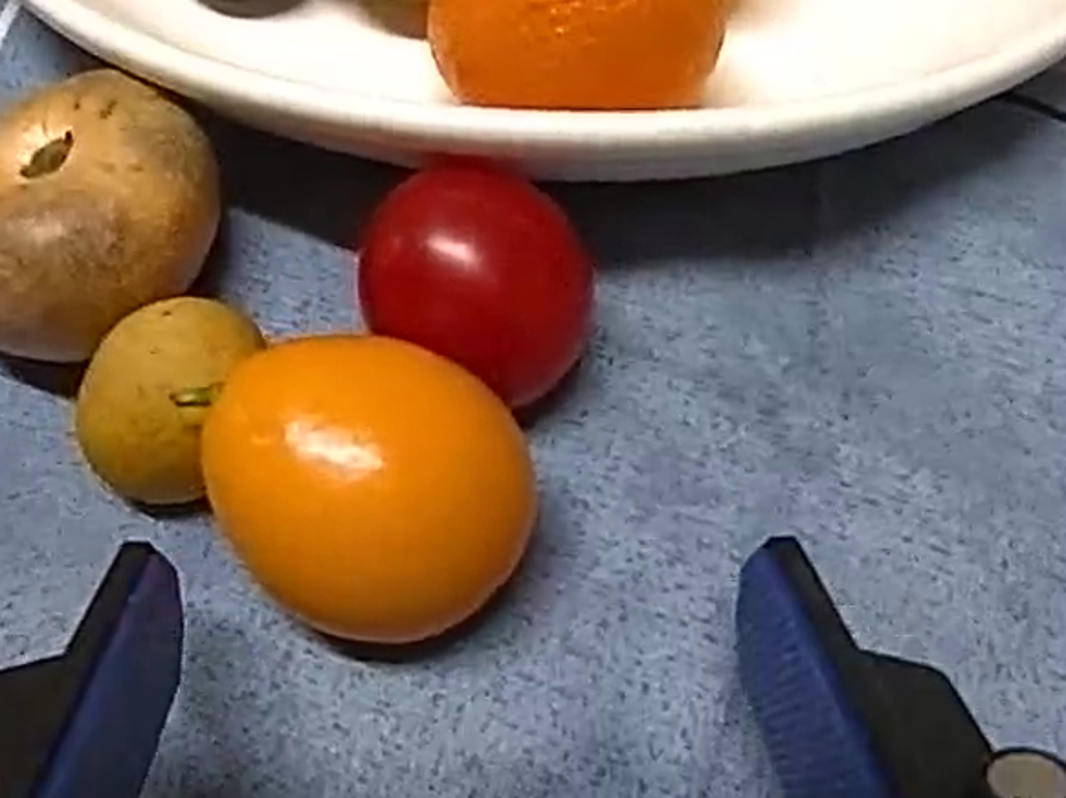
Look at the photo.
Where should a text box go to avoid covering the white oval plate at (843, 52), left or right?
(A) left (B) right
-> A
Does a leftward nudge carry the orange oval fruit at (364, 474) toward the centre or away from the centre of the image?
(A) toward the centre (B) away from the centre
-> B
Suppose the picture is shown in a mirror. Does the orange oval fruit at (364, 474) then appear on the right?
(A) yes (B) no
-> A
